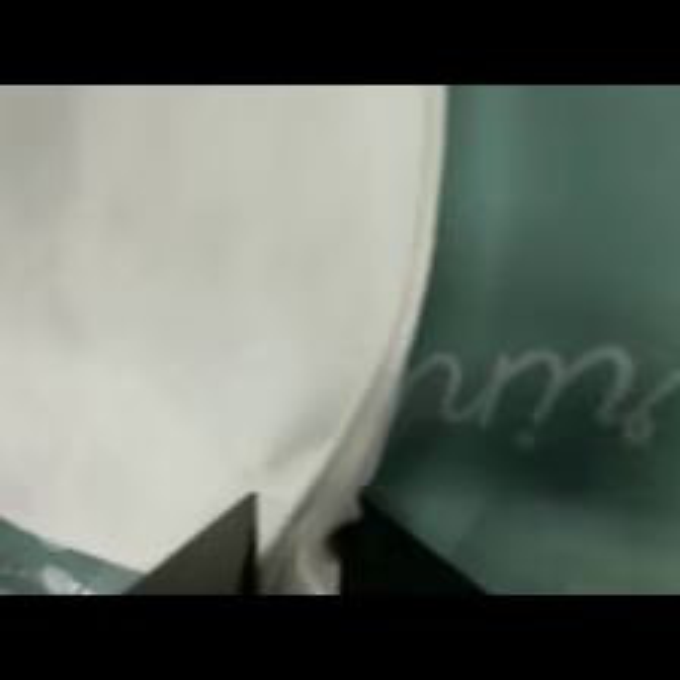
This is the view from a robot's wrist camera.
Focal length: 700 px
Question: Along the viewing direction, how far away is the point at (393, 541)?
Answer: 6.2 in

